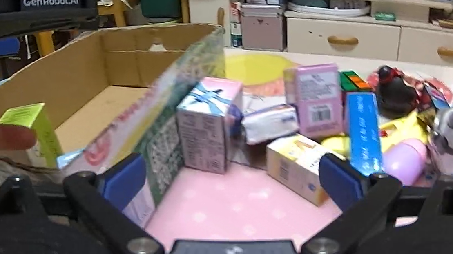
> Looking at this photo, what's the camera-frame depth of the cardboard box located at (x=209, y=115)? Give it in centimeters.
Roughly 25.7 cm from the viewpoint.
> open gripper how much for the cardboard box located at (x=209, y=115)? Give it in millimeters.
Close to 59 mm.
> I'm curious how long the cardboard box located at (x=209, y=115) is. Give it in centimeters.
Roughly 9.3 cm at its longest.
